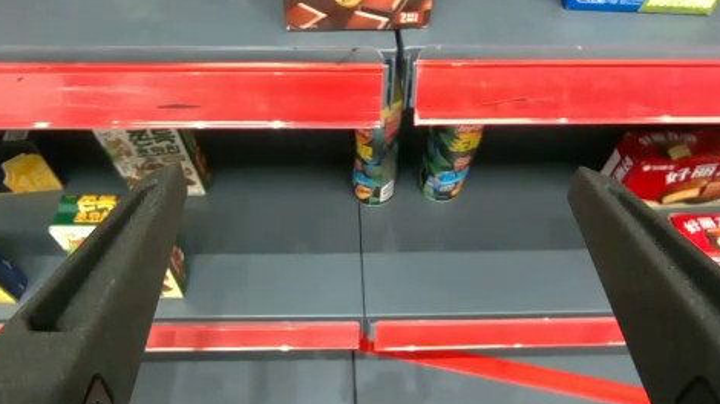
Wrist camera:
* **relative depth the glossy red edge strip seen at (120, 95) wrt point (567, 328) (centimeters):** -30.4
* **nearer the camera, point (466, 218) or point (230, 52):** point (230, 52)
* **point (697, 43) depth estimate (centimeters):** 31.4
